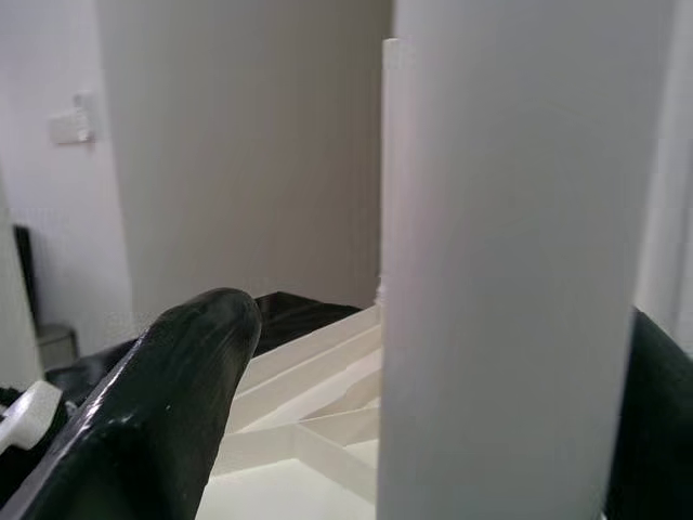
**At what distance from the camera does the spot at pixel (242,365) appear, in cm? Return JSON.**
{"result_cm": 8.8}

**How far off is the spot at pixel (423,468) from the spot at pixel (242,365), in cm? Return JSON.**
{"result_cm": 4.0}

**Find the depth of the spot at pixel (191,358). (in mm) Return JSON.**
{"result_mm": 68}

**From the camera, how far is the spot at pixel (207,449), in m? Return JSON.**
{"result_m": 0.072}

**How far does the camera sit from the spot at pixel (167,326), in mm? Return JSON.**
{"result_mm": 72}

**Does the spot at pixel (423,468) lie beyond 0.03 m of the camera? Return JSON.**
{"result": true}

